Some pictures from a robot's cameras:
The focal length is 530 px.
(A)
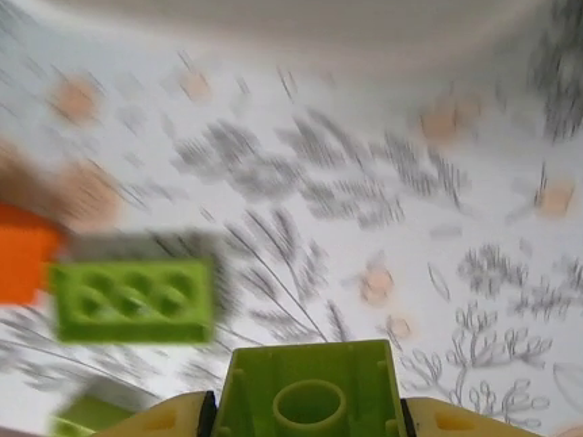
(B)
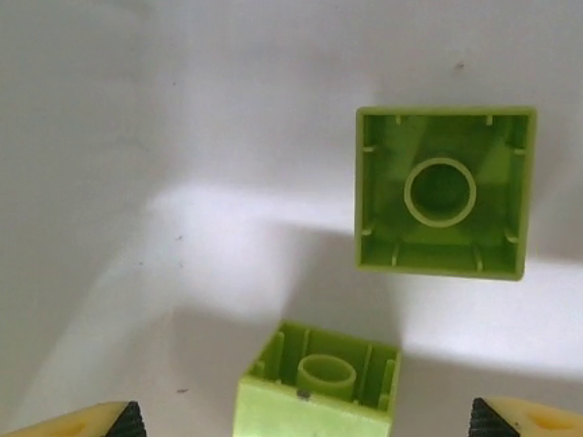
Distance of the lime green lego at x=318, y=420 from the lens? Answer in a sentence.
It's roughly 4.1 inches from the lens.

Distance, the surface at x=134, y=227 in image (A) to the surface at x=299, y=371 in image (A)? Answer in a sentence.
It comes to 4.9 inches.

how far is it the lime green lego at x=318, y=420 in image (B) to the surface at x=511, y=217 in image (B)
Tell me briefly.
Close to 2.1 inches.

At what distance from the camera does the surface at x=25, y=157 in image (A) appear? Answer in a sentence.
It's roughly 8.3 inches from the lens.

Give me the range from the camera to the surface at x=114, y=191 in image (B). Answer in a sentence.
I'd estimate 4.7 inches.

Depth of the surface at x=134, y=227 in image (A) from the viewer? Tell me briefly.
8.2 inches, roughly.

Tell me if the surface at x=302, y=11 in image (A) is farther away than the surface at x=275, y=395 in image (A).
yes

